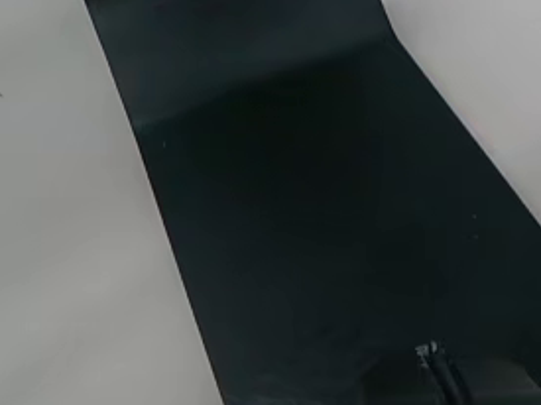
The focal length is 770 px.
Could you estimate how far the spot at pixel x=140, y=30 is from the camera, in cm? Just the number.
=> 14.5
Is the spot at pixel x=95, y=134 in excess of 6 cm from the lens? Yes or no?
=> Yes
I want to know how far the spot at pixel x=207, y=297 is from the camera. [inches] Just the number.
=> 4.6
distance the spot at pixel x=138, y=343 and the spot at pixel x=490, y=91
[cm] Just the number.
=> 7.5
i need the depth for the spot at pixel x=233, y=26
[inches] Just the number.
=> 5.7
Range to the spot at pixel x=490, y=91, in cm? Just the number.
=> 13.8
